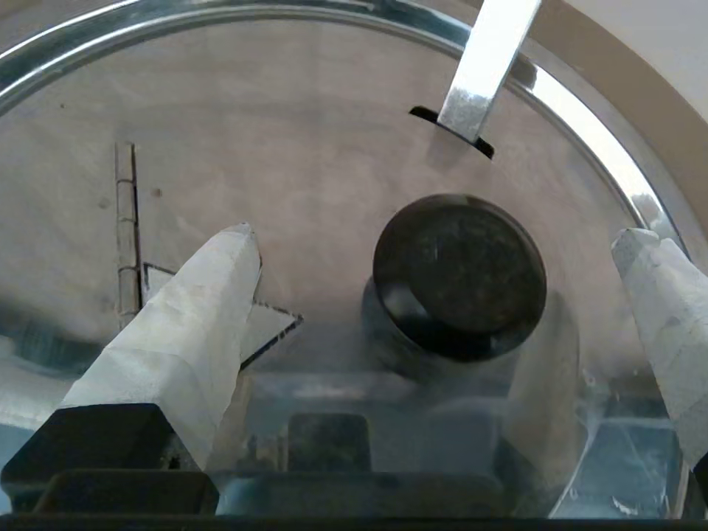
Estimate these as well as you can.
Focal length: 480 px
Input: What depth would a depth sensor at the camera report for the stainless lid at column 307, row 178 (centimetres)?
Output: That's 15.2 centimetres.
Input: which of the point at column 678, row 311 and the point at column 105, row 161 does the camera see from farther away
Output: The point at column 105, row 161 lies farther out.
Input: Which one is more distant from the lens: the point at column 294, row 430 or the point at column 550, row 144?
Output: Farther: the point at column 550, row 144
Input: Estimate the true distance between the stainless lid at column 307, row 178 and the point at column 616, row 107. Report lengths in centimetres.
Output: 12.4 centimetres or so.
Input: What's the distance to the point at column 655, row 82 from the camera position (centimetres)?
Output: Estimated at 18.7 centimetres.
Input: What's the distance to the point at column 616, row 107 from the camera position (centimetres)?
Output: Its depth is about 17.9 centimetres.
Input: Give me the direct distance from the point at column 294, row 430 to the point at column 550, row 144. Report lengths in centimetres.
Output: I'd say 13.8 centimetres.
